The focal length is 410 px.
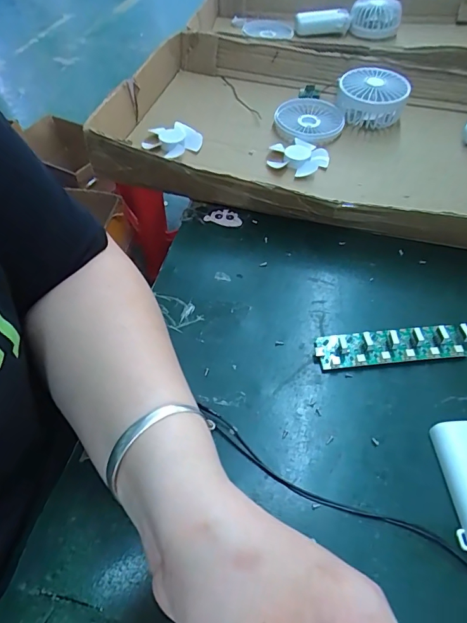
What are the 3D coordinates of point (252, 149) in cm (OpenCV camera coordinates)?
(2.3, -19.7, 50.8)

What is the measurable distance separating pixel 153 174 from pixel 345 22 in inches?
20.98

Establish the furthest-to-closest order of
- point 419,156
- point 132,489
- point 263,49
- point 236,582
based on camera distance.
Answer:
point 263,49 > point 419,156 > point 132,489 > point 236,582

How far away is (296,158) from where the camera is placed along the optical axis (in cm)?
48.1

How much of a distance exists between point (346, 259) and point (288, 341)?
4.55 inches

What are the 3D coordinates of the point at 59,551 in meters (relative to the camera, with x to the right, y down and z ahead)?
(-0.103, 0.143, 0.245)

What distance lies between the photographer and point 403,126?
551 mm

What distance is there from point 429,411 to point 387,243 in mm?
179

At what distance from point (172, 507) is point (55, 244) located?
186mm

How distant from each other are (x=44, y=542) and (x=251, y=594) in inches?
6.39

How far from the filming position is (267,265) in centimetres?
39.7

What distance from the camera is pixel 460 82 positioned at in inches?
21.84

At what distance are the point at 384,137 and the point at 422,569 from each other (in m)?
0.489

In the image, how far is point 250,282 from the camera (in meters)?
0.383

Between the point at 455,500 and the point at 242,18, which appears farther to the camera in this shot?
the point at 242,18

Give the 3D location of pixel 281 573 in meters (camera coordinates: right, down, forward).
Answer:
(0.018, 0.097, 0.152)

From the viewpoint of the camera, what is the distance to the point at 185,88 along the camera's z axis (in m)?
0.598

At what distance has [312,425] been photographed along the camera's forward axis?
0.298 metres

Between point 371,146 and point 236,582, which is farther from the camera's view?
point 371,146

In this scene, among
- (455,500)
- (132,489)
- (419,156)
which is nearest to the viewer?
(132,489)

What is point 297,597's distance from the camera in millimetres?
149

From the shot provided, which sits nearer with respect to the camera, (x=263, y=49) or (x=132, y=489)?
(x=132, y=489)

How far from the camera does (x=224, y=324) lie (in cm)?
35.5
